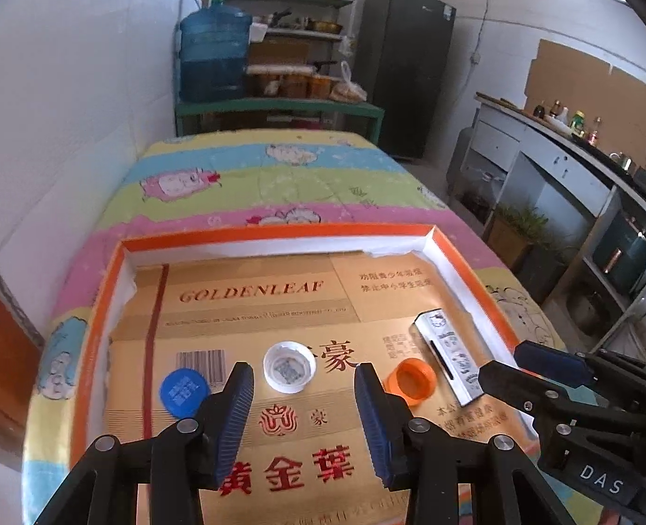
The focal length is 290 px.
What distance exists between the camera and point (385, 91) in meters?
1.826

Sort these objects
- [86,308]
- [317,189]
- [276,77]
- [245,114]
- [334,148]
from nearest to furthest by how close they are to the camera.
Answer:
[86,308] → [317,189] → [334,148] → [276,77] → [245,114]

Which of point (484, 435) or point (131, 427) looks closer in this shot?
point (131, 427)

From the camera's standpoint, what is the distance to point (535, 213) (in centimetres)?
120.9

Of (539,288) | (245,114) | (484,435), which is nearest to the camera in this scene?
(484,435)

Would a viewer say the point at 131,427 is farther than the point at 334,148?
No

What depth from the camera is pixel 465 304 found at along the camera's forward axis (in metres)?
0.241

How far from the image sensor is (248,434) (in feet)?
0.443

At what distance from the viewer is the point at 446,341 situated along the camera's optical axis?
0.194 metres

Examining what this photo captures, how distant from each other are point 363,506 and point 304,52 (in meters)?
1.332

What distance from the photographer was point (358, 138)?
646 mm

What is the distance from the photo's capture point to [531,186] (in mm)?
1184

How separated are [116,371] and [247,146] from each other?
1.497ft

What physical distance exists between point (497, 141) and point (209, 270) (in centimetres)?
148.1

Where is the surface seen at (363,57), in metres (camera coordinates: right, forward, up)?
(0.329, 1.770, 1.563)

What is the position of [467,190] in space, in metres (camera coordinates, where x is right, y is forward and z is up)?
(0.838, 1.493, 0.432)

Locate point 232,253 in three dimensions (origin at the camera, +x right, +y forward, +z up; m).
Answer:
(-0.078, 0.242, 0.009)

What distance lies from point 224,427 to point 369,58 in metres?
2.310

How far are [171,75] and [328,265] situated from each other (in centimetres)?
95.0

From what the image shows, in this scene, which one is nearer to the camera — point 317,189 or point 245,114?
point 317,189

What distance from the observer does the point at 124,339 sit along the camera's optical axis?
0.521 feet

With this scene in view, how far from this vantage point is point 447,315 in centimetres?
23.1

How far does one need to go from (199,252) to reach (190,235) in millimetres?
18
